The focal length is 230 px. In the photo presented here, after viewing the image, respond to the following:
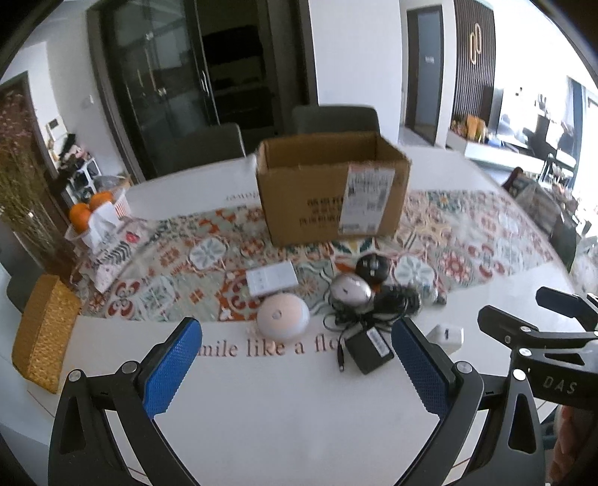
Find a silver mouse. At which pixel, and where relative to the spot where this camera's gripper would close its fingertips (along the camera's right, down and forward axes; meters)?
(350, 290), offset (0.075, 0.015, 0.179)

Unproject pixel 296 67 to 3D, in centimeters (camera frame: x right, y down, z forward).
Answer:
(-0.3, -129.9, 121.5)

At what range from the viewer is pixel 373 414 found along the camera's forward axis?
0.217 metres

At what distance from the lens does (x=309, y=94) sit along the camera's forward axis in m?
1.217

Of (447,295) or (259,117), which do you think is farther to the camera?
(259,117)

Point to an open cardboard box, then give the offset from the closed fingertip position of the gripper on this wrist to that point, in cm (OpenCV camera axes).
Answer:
[333, 187], offset (5.4, -13.2, 19.3)

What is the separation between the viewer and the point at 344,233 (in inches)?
15.46

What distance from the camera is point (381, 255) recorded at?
351 millimetres

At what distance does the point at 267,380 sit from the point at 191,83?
177.7 cm

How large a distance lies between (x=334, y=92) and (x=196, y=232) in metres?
1.329

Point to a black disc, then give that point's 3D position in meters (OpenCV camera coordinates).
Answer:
(372, 265), at (0.115, 0.017, 0.337)

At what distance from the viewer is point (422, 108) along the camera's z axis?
2.693 m

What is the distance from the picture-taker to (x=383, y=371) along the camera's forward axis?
0.253m

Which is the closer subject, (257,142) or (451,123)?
(451,123)

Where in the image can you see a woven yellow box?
(41, 333)

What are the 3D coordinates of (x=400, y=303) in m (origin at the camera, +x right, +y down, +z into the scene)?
(0.135, 0.063, 0.274)

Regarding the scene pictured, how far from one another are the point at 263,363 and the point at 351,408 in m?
0.129

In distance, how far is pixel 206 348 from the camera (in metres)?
0.297

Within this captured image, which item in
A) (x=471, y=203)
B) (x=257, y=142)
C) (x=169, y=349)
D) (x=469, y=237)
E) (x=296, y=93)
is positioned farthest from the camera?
(x=257, y=142)

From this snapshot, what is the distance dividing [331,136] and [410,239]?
249 millimetres

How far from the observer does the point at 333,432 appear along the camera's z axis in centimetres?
20.9

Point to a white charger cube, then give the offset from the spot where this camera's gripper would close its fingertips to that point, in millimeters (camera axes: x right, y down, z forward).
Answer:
[447,337], offset (186, 67, 96)

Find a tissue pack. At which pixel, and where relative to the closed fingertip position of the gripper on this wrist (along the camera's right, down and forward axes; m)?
[108, 254], offset (-0.411, -0.034, 0.250)
